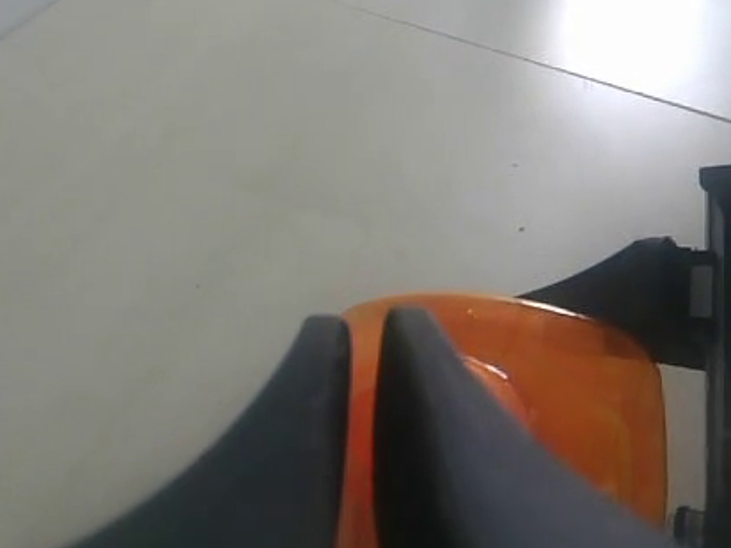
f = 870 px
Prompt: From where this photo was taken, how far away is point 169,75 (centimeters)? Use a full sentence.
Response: Point 169,75 lies at roughly 60.2 cm from the camera.

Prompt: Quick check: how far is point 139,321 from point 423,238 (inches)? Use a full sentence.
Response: The actual distance between point 139,321 and point 423,238 is close to 6.7 in.

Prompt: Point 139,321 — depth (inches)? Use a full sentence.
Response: The estimated depth of point 139,321 from the camera is 17.9 in.

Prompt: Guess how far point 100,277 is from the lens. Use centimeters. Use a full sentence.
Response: In camera coordinates, point 100,277 has a depth of 47.2 cm.

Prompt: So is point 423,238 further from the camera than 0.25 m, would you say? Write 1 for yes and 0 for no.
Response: 1

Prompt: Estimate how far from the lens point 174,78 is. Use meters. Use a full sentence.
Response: Relative to the camera, point 174,78 sits at a depth of 0.600 m.

